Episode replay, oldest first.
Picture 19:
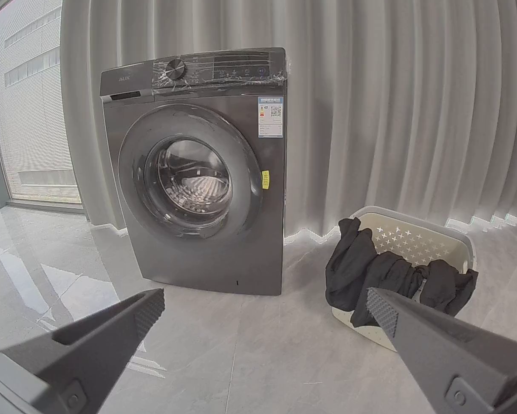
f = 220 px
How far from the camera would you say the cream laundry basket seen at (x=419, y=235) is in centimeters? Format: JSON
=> {"answer_cm": 63.6}
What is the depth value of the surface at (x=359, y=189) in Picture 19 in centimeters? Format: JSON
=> {"answer_cm": 108.8}
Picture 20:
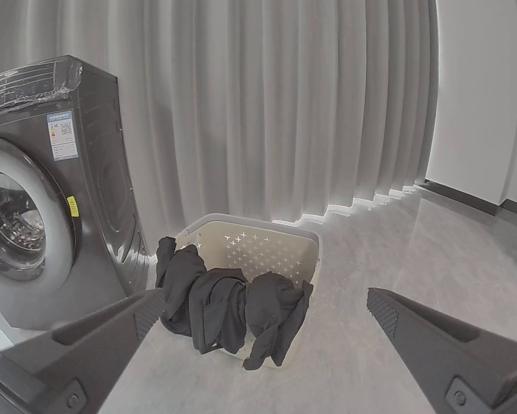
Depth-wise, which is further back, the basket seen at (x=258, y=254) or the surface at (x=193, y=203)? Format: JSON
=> {"answer": "surface at (x=193, y=203)"}
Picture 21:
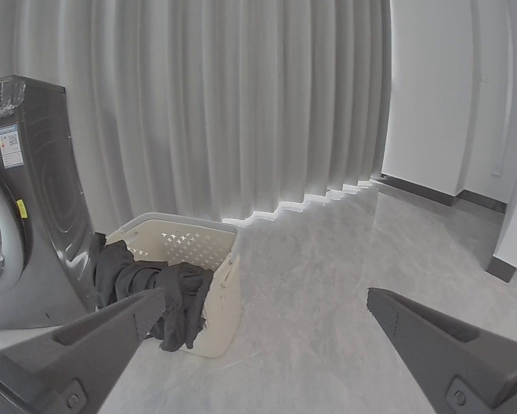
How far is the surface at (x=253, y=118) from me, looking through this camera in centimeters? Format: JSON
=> {"answer_cm": 115.2}
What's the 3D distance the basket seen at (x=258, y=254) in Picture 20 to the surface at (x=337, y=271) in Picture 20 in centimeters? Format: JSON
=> {"answer_cm": 43.3}
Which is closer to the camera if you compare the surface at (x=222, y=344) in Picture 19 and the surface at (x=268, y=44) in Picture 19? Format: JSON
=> {"answer": "surface at (x=222, y=344) in Picture 19"}
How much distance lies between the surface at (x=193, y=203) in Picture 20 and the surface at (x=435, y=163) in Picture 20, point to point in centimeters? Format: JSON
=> {"answer_cm": 201.4}
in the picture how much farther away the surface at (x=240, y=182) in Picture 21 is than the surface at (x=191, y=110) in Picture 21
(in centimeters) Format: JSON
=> {"answer_cm": 25.7}
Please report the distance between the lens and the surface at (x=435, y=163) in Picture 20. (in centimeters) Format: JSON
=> {"answer_cm": 161.4}
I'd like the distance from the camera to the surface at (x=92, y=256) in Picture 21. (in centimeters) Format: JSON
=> {"answer_cm": 48.6}
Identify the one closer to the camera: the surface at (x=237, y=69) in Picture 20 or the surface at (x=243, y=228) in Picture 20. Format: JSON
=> {"answer": "surface at (x=243, y=228) in Picture 20"}
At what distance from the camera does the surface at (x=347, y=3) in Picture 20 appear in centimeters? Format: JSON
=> {"answer_cm": 87.7}
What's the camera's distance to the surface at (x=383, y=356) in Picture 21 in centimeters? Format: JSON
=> {"answer_cm": 56.7}
